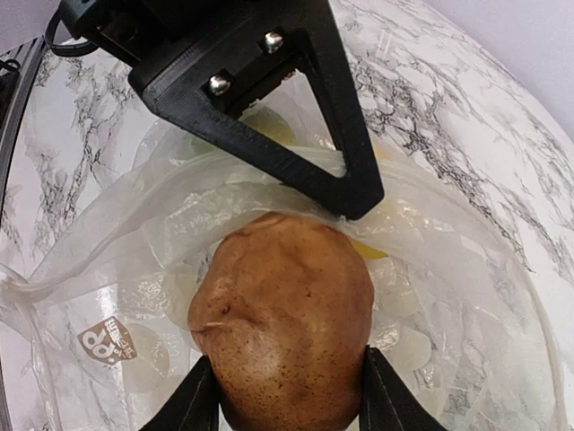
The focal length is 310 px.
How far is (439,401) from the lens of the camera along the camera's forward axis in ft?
0.510

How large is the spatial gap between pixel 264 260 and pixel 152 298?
0.119 m

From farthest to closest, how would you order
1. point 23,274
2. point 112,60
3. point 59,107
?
point 112,60 > point 59,107 > point 23,274

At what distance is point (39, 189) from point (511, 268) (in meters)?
0.410

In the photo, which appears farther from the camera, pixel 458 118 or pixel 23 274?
pixel 458 118

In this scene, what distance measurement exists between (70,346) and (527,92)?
2.086 feet

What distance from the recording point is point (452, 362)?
0.169m

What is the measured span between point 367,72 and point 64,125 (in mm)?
332

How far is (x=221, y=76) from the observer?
3.30 inches

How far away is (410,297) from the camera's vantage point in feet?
0.621

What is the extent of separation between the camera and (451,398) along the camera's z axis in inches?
6.15

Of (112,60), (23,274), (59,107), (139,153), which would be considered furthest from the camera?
(112,60)

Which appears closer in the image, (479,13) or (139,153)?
(139,153)

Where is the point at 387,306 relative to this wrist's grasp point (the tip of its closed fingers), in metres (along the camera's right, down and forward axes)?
(0.068, 0.009, 0.093)

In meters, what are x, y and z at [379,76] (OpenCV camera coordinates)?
(0.113, -0.154, 0.314)

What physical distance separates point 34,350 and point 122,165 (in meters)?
0.160

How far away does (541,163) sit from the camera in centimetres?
27.5

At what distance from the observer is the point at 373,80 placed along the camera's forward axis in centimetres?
30.9

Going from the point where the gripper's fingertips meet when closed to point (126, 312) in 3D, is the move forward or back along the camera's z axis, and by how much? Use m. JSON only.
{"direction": "forward", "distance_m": 0.077}

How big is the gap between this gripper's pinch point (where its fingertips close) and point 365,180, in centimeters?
6.8

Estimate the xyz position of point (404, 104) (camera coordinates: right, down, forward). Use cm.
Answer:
(13.1, -11.4, 29.3)

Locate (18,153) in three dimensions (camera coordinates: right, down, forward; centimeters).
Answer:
(-26.7, -6.1, 23.3)

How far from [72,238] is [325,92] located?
0.675ft

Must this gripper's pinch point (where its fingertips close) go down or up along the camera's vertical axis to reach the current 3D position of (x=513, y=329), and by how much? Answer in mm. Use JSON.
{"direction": "down", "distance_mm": 37}

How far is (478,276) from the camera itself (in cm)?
20.0

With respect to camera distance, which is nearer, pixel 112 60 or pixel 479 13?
pixel 112 60

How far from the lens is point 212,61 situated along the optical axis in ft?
0.265
